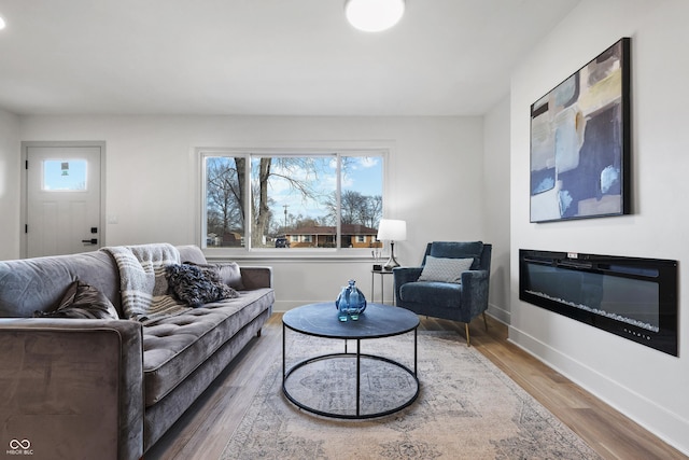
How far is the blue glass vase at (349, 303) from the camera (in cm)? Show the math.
Edge pixels: (351, 279), (351, 320)
Actual size: about 24.5 cm
Size in the image = 320 - 279 = 41 px
Focal length: about 330 px
Distance = focal length * actual size / size in the image = 330 * 24.5 / 41 = 197.2 cm
